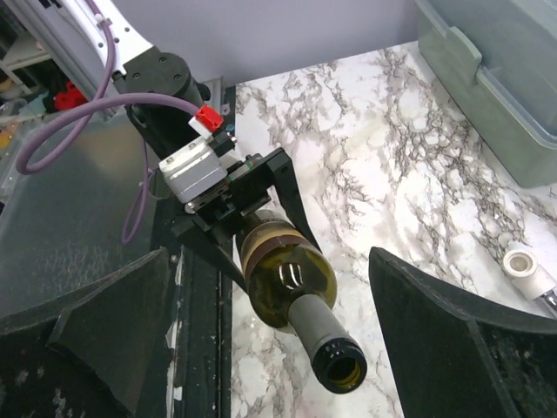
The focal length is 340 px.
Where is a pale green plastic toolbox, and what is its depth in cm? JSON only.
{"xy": [490, 50], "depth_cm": 47.4}
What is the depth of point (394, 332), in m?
0.115
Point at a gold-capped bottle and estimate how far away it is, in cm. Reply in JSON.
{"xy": [291, 280], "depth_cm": 25.3}
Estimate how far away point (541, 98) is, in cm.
41.2
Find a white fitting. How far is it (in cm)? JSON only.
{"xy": [528, 276], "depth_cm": 39.1}
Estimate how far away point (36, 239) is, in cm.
67.2
